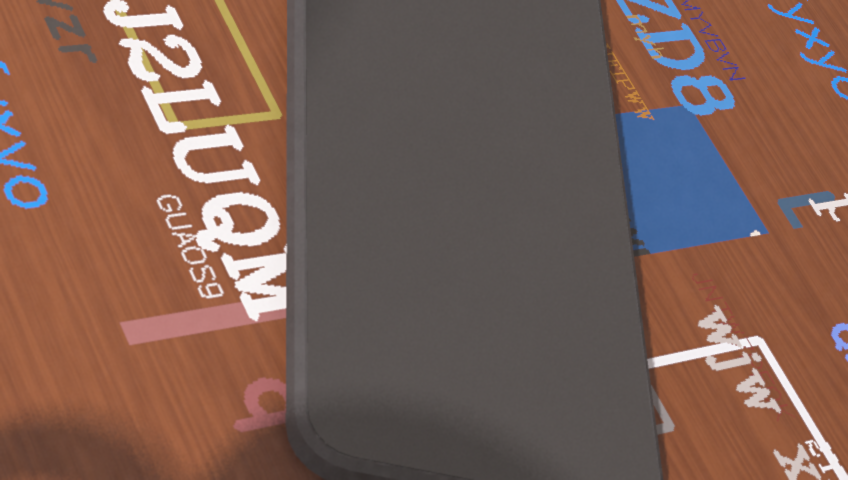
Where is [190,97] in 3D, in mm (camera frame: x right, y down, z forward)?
(-49, -30, 439)

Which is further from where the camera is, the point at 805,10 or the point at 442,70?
the point at 805,10

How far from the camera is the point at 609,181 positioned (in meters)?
0.46

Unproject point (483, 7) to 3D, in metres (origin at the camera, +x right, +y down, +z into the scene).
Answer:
(0.014, -0.053, 0.481)

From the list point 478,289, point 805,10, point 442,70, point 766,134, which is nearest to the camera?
point 478,289

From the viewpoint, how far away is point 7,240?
397 mm

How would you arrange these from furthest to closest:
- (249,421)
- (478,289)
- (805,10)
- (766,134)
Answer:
1. (805,10)
2. (766,134)
3. (478,289)
4. (249,421)

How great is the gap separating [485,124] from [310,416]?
9.5 centimetres

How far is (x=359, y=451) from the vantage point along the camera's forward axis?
0.39m

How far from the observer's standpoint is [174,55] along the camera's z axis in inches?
17.50

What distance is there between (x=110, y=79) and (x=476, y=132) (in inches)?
3.13

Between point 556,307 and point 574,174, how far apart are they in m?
0.04

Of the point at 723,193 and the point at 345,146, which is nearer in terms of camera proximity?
the point at 345,146

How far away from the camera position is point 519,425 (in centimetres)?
40.8

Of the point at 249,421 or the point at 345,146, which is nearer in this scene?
the point at 249,421

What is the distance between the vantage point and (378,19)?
0.46 meters

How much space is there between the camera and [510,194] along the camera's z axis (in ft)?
1.46

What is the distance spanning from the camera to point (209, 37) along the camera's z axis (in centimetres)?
45.2

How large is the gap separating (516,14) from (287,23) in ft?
0.18

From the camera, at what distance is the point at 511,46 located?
476 millimetres

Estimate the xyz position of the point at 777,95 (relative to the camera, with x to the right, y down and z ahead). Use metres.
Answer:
(0.087, -0.036, 0.517)

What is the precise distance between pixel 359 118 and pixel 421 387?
0.07 meters

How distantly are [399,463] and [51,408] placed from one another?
0.07m
